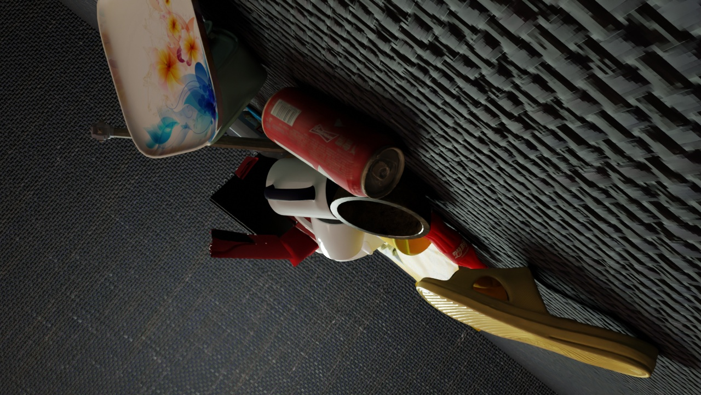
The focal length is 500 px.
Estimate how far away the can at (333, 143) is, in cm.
52.4
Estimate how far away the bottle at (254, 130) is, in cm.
104.7
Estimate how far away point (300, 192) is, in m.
0.61
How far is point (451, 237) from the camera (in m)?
0.66
